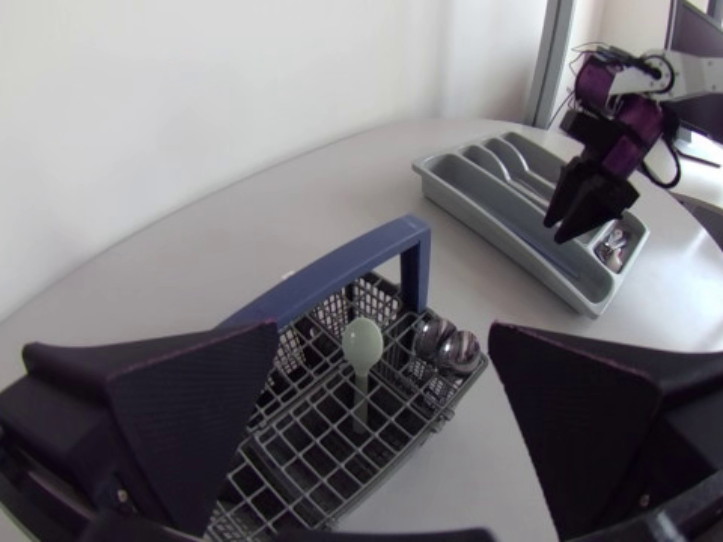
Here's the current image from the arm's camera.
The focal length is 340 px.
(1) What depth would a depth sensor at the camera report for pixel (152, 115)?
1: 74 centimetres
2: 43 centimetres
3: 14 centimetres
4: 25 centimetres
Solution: 2
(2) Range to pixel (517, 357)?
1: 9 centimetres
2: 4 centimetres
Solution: 1
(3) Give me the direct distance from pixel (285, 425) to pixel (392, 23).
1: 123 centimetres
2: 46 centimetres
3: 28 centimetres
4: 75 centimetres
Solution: 4
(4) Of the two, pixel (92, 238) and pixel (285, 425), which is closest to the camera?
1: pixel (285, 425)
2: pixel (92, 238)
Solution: 1
